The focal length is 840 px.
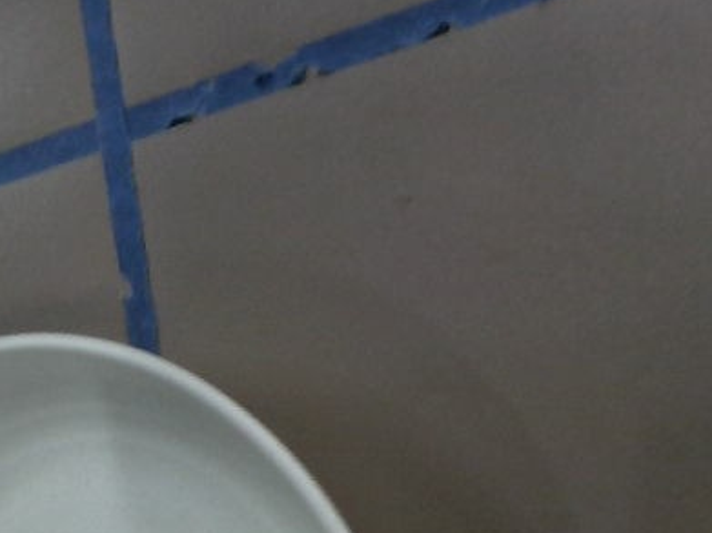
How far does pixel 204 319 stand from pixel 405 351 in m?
0.055

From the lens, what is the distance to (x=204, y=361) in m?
0.220

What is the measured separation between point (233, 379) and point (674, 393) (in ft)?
0.352

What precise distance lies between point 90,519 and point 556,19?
0.173m

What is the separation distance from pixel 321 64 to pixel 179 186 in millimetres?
50

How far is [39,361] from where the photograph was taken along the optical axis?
21.9 centimetres

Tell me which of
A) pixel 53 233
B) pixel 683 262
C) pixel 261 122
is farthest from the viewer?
pixel 53 233

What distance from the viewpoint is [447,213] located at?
0.198 m

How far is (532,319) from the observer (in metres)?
0.189

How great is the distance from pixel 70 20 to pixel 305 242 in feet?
0.324

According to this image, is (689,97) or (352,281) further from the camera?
(352,281)

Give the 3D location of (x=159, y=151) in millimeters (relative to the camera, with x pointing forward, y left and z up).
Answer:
(231, 52, 31)

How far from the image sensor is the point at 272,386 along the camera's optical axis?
212mm

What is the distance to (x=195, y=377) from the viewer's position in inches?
7.95

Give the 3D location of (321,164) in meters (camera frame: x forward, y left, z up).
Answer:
(0.212, 0.008, 0.025)

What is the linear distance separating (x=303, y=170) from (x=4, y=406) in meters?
0.101

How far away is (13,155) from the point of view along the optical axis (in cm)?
25.0

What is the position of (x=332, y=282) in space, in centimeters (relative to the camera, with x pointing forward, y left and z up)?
(20.8, 0.6, -0.4)

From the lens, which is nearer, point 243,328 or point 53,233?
point 243,328

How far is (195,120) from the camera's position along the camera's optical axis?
22.7 cm

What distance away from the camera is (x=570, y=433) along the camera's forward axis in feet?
0.603

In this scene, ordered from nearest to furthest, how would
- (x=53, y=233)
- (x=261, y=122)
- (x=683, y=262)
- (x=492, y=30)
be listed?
1. (x=683, y=262)
2. (x=492, y=30)
3. (x=261, y=122)
4. (x=53, y=233)
